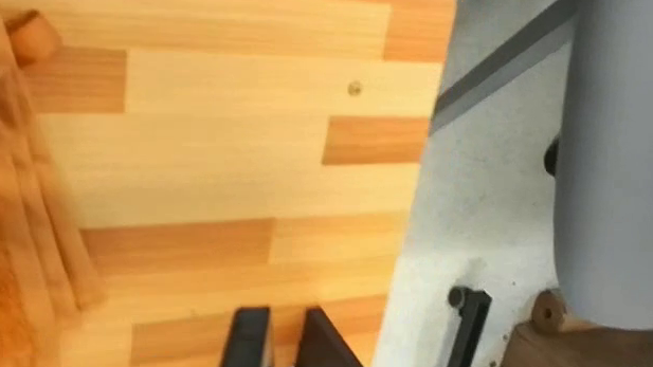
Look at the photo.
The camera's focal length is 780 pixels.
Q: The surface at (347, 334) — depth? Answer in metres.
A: 0.472m
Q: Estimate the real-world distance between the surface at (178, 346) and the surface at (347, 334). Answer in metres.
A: 0.105m
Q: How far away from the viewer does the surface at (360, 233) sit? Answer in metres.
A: 0.449m
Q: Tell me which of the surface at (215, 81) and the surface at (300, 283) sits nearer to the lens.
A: the surface at (215, 81)
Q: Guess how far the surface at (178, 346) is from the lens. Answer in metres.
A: 0.427m
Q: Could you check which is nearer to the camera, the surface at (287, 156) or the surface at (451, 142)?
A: the surface at (287, 156)
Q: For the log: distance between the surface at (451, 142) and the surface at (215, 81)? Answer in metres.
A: 0.836m
